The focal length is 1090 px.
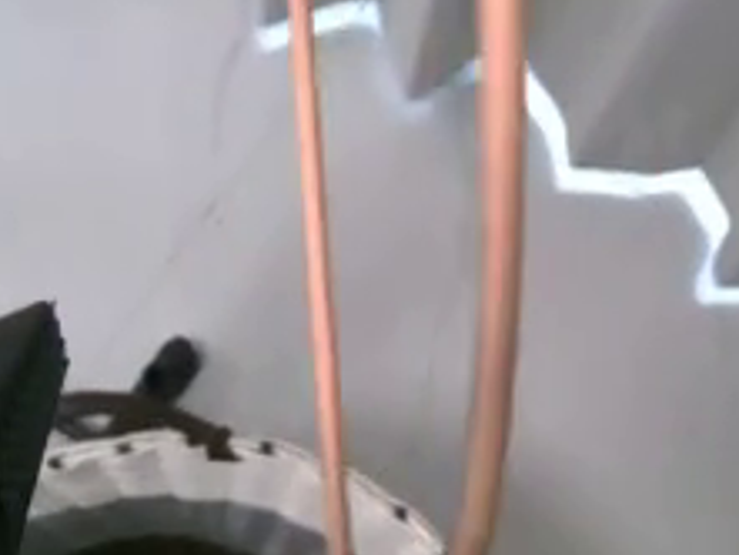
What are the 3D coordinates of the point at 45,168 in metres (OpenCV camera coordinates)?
(-0.343, -0.113, 1.160)

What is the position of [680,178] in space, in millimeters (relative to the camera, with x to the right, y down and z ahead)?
(344, -108, 1202)

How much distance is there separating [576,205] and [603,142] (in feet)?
0.302

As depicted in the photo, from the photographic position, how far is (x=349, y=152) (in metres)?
1.210

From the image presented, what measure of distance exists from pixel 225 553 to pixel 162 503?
215 millimetres

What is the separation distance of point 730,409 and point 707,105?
33.0 cm

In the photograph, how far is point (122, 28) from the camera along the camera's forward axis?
123.1 cm

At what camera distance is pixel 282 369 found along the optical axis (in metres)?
1.108

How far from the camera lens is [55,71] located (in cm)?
120.3

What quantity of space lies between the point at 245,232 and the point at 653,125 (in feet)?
1.432

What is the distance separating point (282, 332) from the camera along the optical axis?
112.4 cm

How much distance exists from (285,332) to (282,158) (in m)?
0.200

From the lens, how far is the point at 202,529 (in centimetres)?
79.4

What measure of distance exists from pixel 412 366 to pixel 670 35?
410mm

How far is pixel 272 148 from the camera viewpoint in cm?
120.0

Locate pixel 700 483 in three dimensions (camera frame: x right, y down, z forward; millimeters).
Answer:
(351, 218, 1125)

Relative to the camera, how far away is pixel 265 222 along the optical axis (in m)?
1.168

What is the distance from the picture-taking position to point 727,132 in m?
1.106
